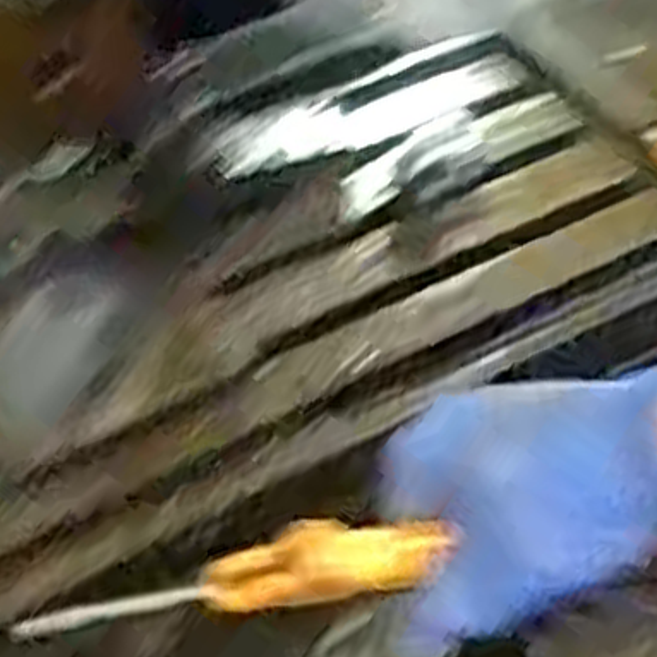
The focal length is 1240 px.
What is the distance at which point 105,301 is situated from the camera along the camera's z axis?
24.42 inches

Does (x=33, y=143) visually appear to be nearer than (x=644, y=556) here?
No

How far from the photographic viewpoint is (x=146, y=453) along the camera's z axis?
567 mm

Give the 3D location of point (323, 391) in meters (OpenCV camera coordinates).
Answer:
(-0.003, 0.030, 0.591)

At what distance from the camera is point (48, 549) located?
548 millimetres

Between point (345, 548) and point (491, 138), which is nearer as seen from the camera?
point (345, 548)

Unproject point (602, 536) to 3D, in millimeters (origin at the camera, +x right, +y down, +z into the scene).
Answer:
(82, 62, 391)

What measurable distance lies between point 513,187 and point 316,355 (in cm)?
15.9

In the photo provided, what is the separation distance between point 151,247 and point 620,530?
0.317 meters

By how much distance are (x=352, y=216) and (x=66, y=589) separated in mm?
246

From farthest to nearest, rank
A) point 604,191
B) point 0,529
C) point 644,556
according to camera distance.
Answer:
point 604,191 > point 0,529 > point 644,556

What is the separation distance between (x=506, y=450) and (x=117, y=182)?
0.969 feet

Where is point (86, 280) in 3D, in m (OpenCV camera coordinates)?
(-0.122, -0.024, 0.618)

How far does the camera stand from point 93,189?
2.039 feet

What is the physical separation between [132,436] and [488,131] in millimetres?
271

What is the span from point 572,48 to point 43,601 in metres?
0.456

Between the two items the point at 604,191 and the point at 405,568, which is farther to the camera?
the point at 604,191

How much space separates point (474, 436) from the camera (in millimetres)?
416

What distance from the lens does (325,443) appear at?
581 mm

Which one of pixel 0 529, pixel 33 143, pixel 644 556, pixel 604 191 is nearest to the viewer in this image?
pixel 644 556

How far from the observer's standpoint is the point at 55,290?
612mm

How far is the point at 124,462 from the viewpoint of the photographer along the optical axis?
0.564 metres

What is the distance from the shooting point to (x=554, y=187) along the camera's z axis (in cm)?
67.9
